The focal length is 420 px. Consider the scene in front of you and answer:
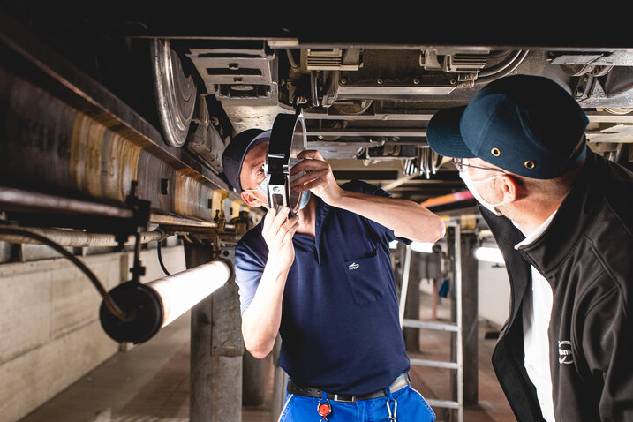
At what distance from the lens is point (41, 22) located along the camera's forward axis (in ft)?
3.59

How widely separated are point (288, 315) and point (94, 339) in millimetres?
7210

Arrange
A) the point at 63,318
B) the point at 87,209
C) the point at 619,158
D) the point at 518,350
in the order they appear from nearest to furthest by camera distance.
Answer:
the point at 87,209 < the point at 518,350 < the point at 619,158 < the point at 63,318

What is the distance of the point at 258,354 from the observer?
1841 mm

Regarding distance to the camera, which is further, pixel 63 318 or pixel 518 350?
pixel 63 318

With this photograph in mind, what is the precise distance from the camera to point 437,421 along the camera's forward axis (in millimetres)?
5568

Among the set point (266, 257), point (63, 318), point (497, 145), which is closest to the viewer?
point (497, 145)

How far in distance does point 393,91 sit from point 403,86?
0.05m

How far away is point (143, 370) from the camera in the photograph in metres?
7.65

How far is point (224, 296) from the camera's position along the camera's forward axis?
9.72ft

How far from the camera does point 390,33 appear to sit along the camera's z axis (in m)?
1.16

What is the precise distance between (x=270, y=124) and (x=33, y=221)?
1528 mm

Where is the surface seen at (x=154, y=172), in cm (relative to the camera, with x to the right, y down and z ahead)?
(-66, -16, 169)

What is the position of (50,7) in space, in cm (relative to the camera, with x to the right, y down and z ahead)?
(-69, -53, 109)

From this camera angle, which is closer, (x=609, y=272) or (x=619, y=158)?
(x=609, y=272)

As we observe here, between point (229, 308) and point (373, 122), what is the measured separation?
1599mm

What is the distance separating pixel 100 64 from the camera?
149 cm

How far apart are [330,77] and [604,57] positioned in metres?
1.00

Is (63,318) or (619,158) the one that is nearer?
(619,158)

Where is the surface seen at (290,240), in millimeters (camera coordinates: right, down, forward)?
(-97, 108, 1537)

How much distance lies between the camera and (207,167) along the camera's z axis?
2.41 meters

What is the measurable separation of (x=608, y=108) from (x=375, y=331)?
1618 millimetres

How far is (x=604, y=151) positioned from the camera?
312cm
